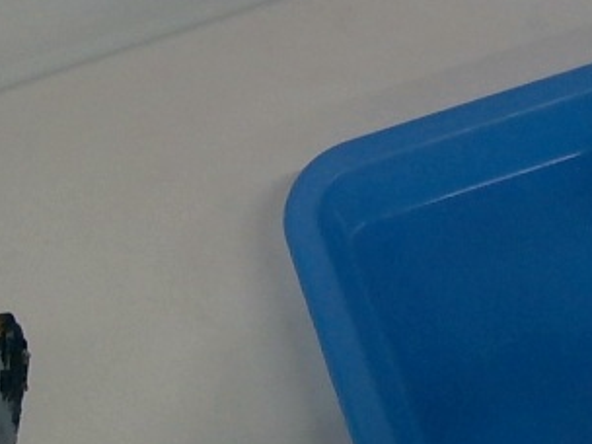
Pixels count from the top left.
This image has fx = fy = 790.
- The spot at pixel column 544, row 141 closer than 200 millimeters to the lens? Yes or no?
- no
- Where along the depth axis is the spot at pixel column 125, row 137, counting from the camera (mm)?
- approximately 383 millimeters
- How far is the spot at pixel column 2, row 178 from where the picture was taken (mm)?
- approximately 381 millimeters
